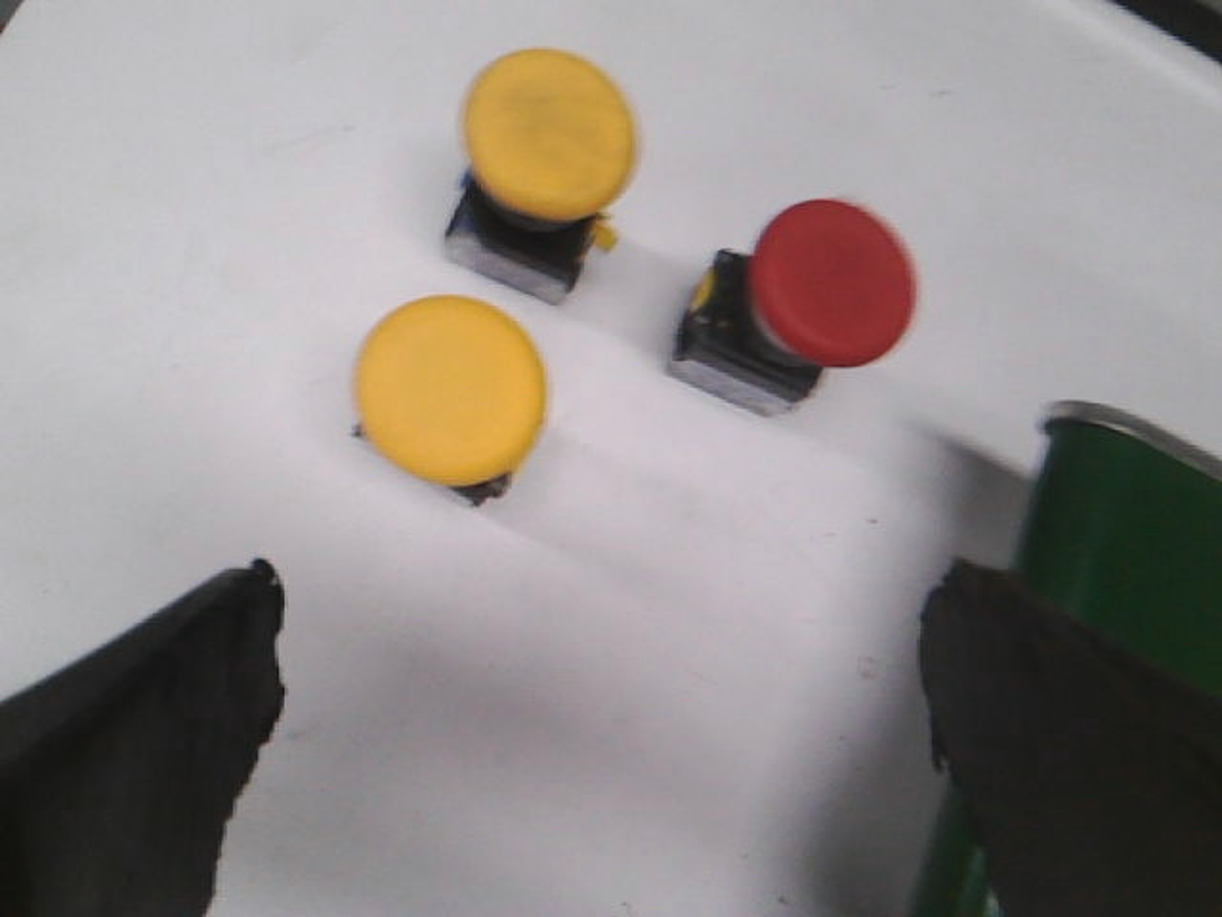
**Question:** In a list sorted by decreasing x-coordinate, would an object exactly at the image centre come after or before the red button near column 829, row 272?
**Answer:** after

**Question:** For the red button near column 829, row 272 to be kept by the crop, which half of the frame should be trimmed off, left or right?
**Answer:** left

